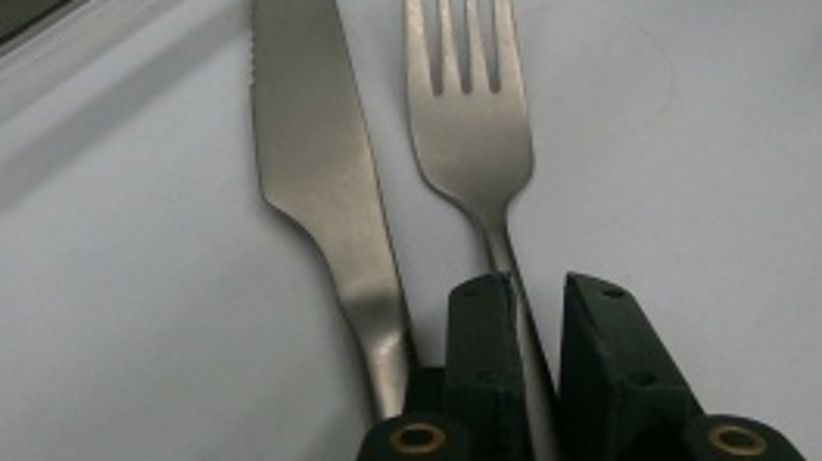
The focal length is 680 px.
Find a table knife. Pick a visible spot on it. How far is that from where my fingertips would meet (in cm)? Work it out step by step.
Where the fingertips would meet: pixel (534, 334), depth ≈ 11.4 cm
Table knife: pixel (316, 151), depth ≈ 12.5 cm
Forward = object depth - fingertip depth = 12.5 - 11.4 = 1.1 cm
Right of the fingertips ≈ -3.9 cm
Down from the fingertips ≈ -3.3 cm
Distance = sqrt(forward^2 + right^2 + down^2) = sqrt(1.1^2 + (-3.9)^2 + (-3.3)^2) = 5.2 cm
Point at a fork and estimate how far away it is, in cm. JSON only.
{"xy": [468, 104], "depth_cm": 13.6}
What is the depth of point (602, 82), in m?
0.14
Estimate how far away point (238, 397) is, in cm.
10.8
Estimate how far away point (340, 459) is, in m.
0.10
